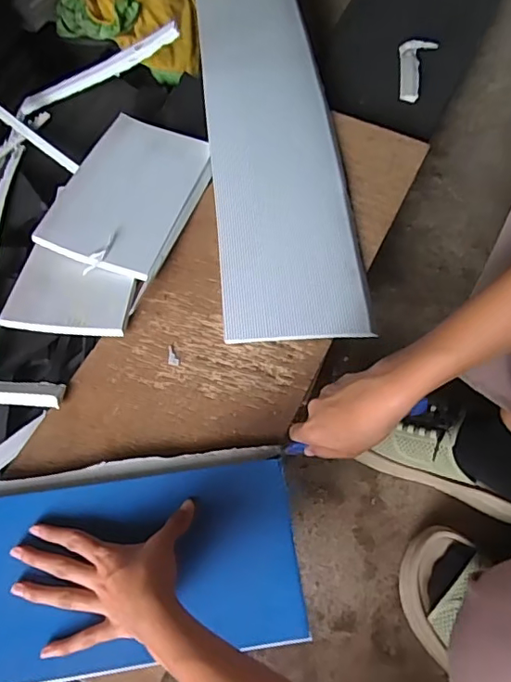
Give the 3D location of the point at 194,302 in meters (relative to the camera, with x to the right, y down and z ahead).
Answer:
(-0.069, -0.044, 0.603)

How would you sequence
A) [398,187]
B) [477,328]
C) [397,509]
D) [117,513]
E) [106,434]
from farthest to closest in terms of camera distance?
[398,187] → [397,509] → [106,434] → [117,513] → [477,328]

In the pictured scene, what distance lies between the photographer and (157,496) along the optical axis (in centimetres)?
49.1

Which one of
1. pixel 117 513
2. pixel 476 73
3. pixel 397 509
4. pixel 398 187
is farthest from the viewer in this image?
pixel 476 73

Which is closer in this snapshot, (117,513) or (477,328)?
(477,328)

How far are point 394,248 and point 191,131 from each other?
0.31 metres

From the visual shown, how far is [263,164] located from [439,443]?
388 mm

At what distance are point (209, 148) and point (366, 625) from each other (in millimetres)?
578

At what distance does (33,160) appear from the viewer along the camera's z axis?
0.65 m

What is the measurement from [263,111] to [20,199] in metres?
0.32

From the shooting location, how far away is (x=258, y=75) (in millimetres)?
715

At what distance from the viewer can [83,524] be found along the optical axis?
0.48 meters

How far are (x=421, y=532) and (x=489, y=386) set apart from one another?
7.40 inches

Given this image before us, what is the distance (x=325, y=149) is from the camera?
2.217ft

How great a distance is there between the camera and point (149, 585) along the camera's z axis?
1.267 feet

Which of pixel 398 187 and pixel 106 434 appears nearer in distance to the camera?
pixel 106 434

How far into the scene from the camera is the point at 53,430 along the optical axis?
1.763ft

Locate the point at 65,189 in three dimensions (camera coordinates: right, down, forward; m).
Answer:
(-0.229, -0.182, 0.645)

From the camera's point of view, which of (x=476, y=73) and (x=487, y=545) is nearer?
(x=487, y=545)

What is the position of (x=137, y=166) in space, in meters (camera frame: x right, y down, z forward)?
(-0.147, -0.218, 0.669)

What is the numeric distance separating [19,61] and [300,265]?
474 mm

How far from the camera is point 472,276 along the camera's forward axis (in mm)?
733

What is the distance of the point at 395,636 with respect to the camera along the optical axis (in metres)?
0.54
